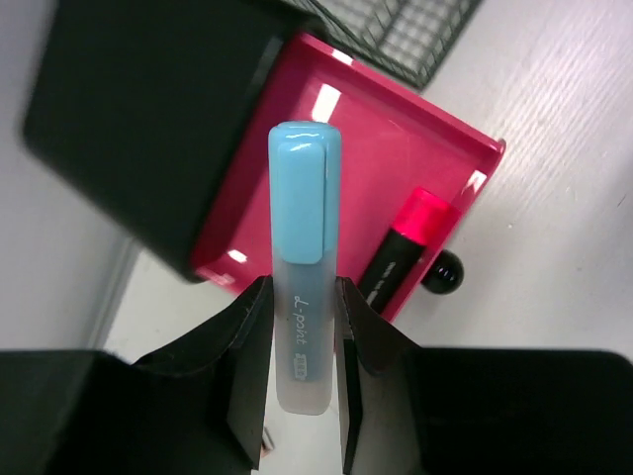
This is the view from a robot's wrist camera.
please estimate depth for the spot at (x=407, y=281)
I need it in inches. Number only.
=> 10
Distance of the spot at (x=409, y=141) relative to the spot at (x=132, y=95), in inches? Number only.
=> 7
the depth at the spot at (x=323, y=40), in inches? Number only.
=> 10
What's the range from the camera to the spot at (x=132, y=95), in inches? Number only.
=> 10
How far away from the viewer does the spot at (x=409, y=141) sit, in inches? Number only.
=> 10
